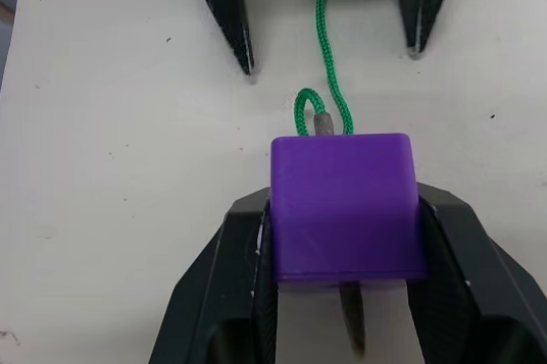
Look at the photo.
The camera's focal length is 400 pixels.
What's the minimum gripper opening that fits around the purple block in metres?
Around 0.029 m.

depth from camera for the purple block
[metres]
Around 0.078 m.

